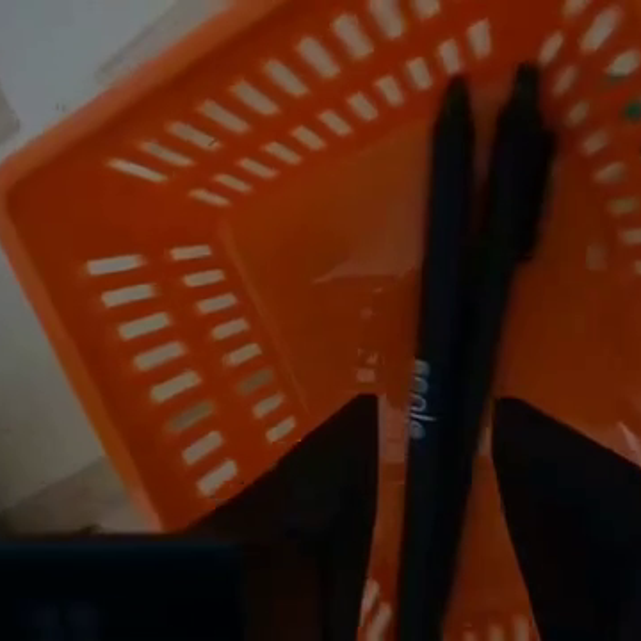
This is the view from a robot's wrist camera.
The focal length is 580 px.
Q: What's the move from fingertips to the black pen at pixel <430, 357>, per gripper axis, in centimetres?
A: 0.1cm to the left, 0.2cm up, 2.8cm forward
